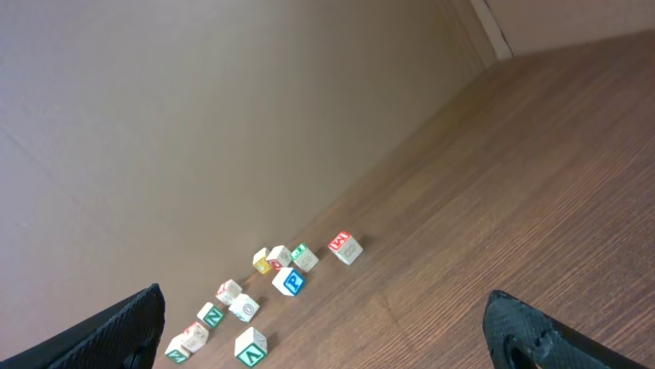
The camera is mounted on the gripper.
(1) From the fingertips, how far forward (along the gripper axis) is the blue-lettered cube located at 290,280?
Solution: 0.310 metres
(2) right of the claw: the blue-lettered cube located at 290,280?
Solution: no
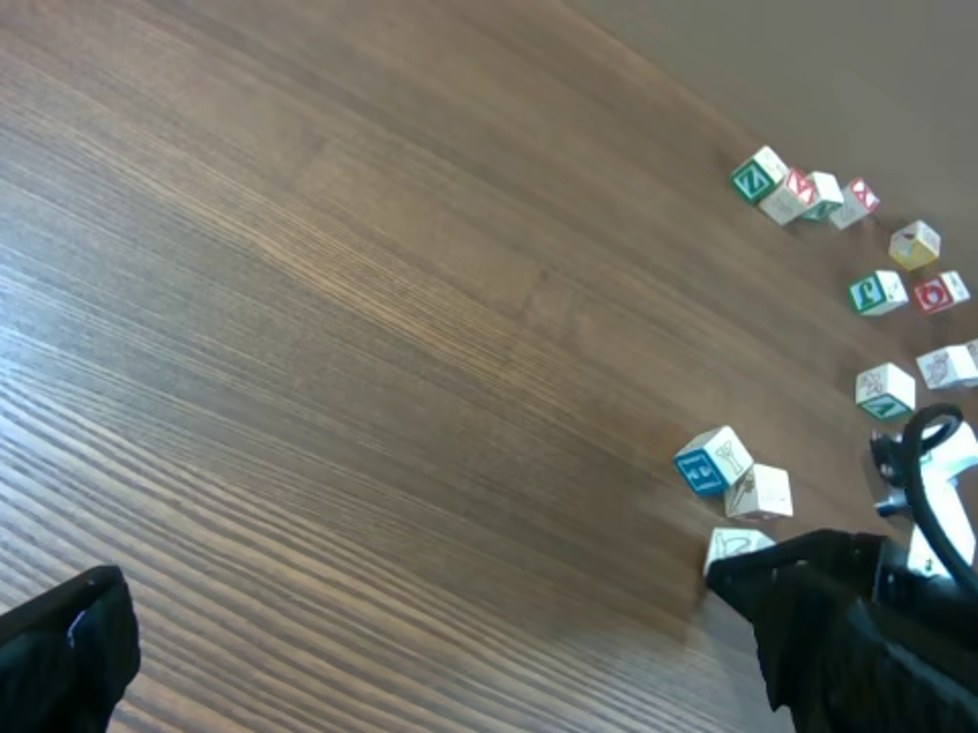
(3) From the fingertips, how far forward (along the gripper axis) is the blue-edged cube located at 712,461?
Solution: 0.267 metres
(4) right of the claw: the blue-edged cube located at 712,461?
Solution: yes
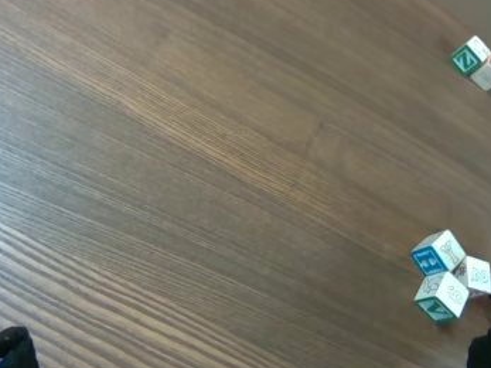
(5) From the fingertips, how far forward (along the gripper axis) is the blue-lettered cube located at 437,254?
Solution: 0.268 metres
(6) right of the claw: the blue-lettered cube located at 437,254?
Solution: yes
